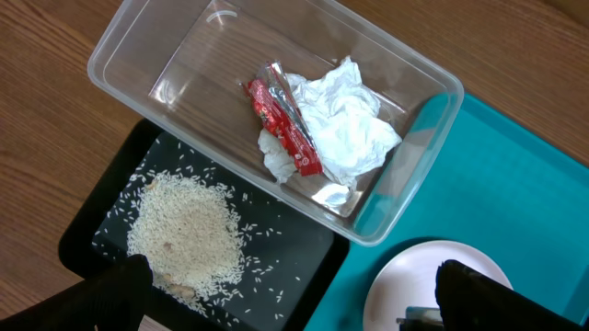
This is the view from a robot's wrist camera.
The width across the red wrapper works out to 1.6 inches.
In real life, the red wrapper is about 4.8 inches long.
